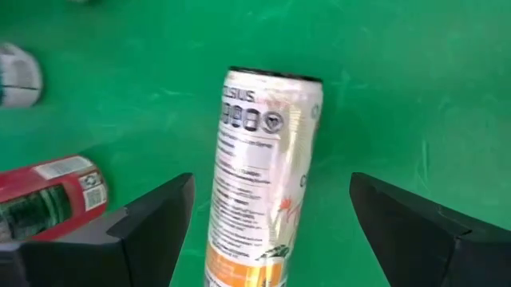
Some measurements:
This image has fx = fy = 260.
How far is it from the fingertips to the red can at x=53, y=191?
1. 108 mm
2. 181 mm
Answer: 2
